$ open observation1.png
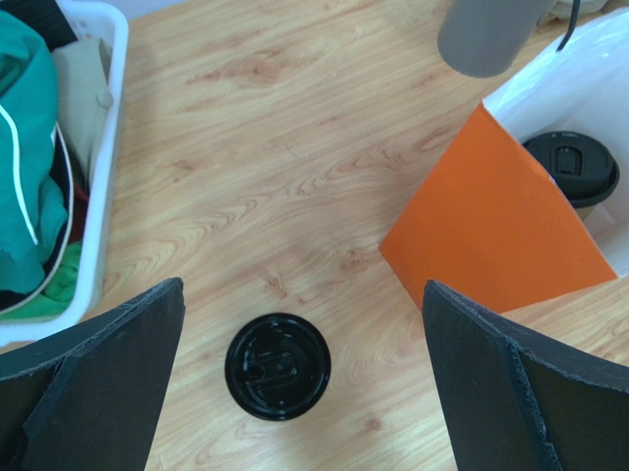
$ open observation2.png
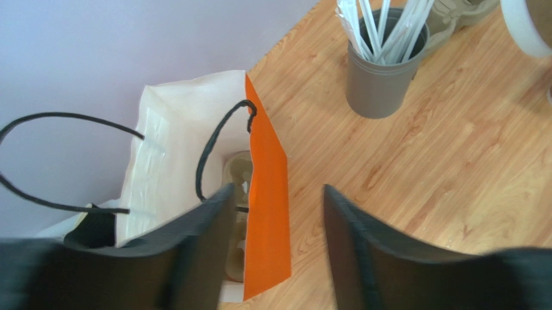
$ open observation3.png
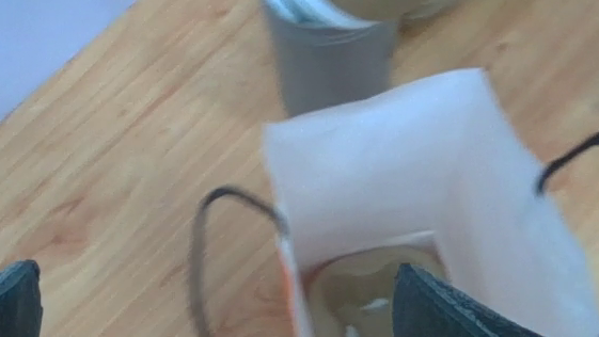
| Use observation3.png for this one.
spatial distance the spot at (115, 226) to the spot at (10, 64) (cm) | 19.8 |
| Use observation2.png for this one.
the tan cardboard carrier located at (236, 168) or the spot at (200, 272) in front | spot at (200, 272) |
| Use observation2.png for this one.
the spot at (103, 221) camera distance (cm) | 42.2 |
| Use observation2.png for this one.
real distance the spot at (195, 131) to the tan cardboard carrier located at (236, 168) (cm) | 16.6 |
